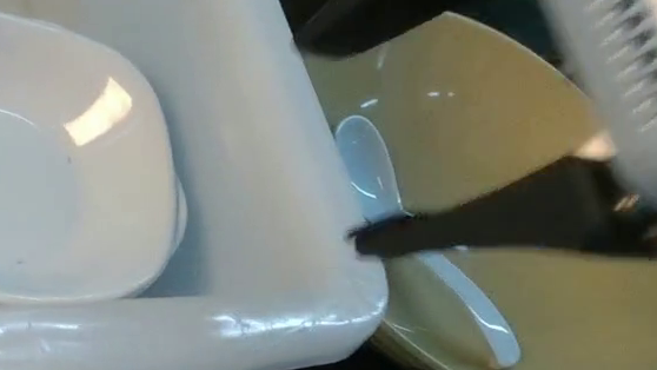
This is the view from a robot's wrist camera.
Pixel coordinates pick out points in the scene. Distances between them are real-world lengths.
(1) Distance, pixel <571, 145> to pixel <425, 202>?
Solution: Around 8.1 cm
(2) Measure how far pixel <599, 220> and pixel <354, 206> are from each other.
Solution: Around 12.9 cm
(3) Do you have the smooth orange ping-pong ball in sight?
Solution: No
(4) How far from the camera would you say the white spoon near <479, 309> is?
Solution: Around 53.2 cm
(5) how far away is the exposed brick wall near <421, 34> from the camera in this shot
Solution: Not found
